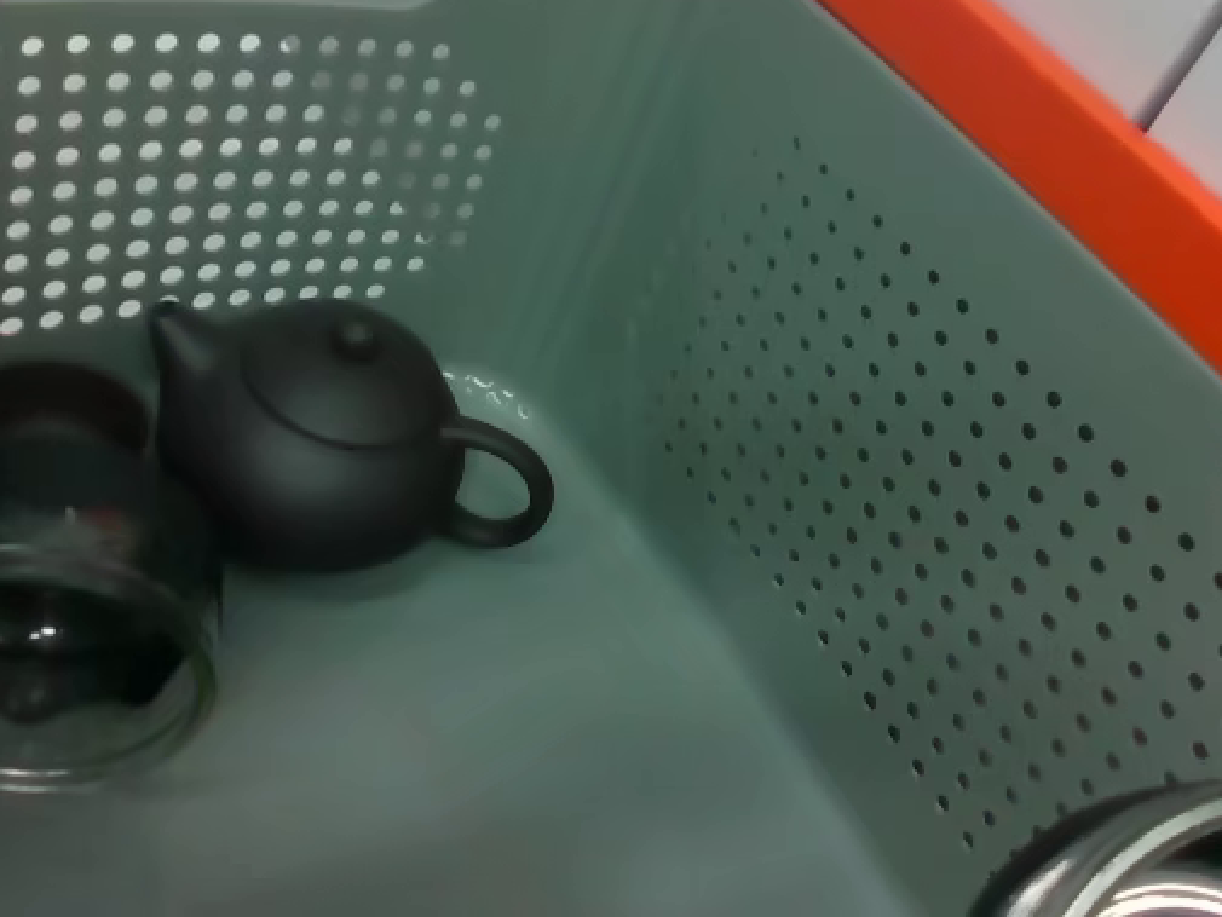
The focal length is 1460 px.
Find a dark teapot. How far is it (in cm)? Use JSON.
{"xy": [315, 427], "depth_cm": 36.7}
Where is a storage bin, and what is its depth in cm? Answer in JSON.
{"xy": [932, 419], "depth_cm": 34.6}
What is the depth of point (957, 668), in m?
0.354
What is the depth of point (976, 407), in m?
0.335
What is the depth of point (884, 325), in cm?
35.3
